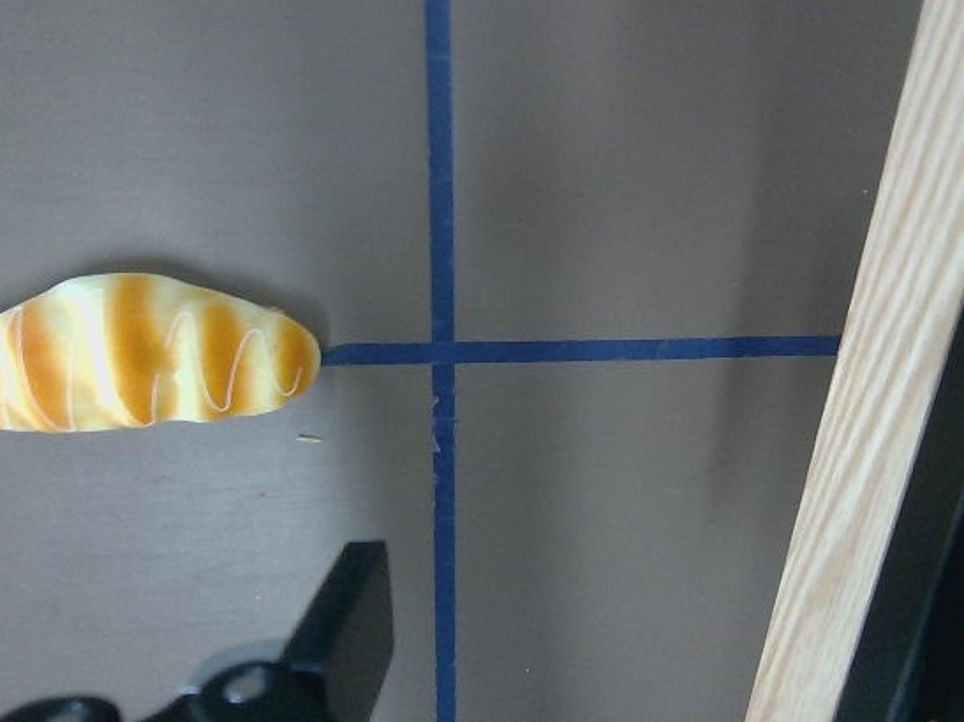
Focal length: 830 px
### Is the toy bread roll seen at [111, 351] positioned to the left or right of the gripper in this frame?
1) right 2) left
2

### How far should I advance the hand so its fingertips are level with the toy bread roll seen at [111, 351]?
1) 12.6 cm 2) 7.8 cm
1

